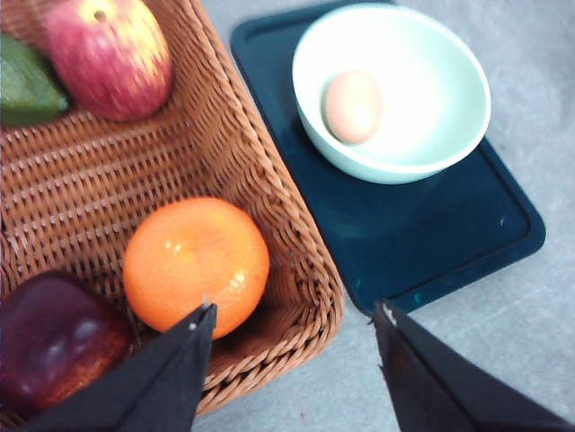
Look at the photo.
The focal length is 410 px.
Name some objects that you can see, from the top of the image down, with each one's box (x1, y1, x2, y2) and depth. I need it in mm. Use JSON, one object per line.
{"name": "brown wicker basket", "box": [0, 0, 343, 413], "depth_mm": 273}
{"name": "red apple", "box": [46, 0, 172, 120], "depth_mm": 238}
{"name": "dark blue tray", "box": [232, 1, 545, 315], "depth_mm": 299}
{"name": "light green bowl", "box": [292, 4, 491, 184], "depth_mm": 325}
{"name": "green cucumber", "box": [0, 33, 69, 126], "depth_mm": 251}
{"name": "brown egg", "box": [323, 70, 383, 144], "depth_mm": 322}
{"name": "orange fruit", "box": [123, 197, 270, 338], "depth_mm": 204}
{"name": "red apple", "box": [0, 271, 131, 417], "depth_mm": 182}

